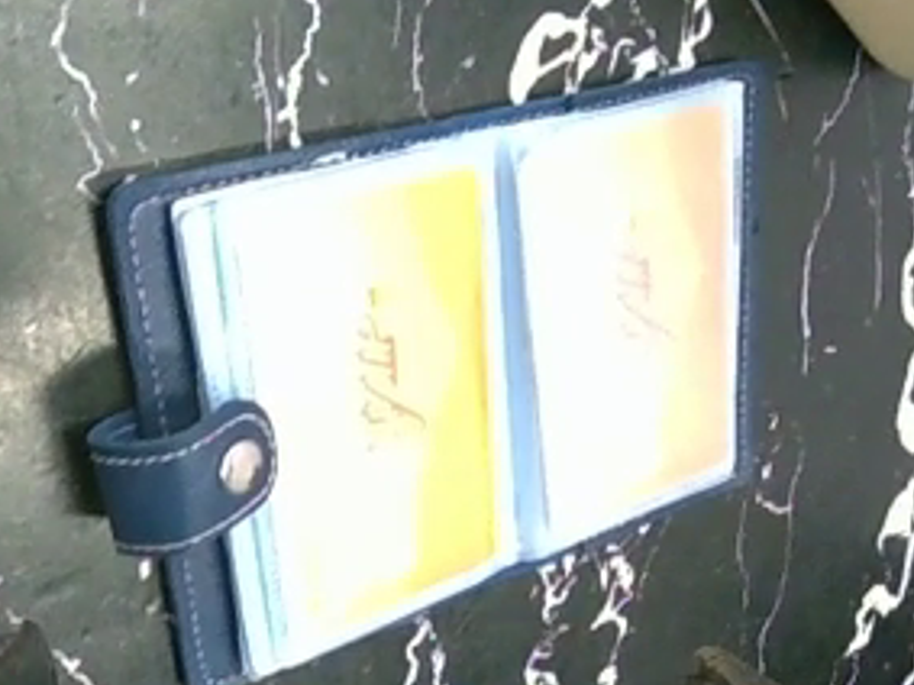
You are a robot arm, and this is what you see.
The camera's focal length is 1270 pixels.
[request] Let me know the depth of the card holder at pixel (437, 350).
1: 25 centimeters
2: 35 centimeters
[reply] 1
[request] Not the length, the width: how wide is the card holder at pixel (437, 350)?
1: 10 centimeters
2: 5 centimeters
3: 19 centimeters
[reply] 1
